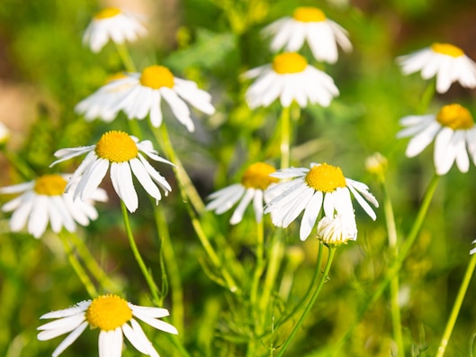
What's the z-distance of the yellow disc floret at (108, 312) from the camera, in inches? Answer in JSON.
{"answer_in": 8.0}
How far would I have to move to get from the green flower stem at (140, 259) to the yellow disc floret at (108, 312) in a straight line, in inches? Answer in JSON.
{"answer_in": 0.7}
